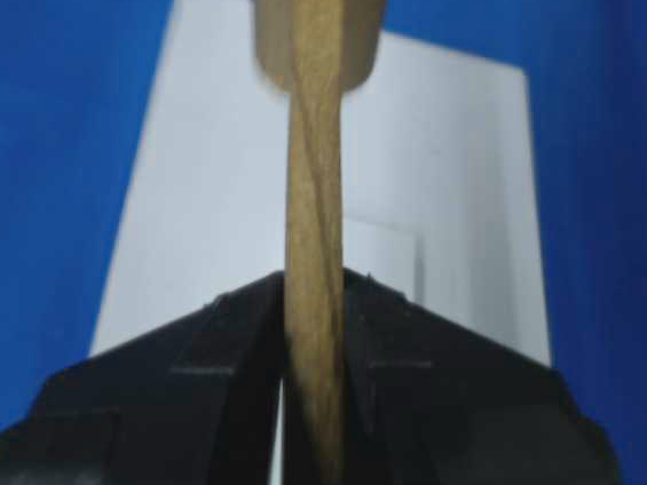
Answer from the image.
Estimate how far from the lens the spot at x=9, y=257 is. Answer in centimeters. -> 32.0 cm
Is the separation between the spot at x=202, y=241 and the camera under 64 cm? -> Yes
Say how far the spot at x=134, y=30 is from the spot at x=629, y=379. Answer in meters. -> 0.314 m
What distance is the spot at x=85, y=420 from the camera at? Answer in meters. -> 0.067 m
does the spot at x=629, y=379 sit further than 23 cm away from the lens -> Yes
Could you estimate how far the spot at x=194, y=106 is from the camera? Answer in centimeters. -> 37.9 cm
